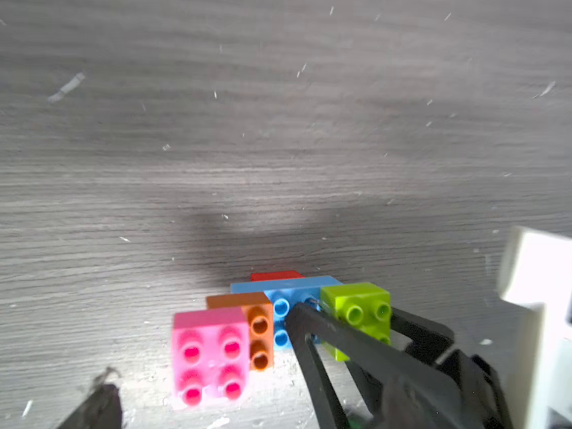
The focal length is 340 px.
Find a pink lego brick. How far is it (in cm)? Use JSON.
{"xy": [211, 333], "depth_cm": 14.0}
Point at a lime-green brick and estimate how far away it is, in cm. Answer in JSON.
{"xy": [359, 304], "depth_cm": 17.2}
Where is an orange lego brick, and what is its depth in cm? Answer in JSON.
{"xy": [258, 308], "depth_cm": 16.1}
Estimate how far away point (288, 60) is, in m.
0.22
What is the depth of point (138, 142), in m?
0.20
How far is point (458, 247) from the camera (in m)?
0.26
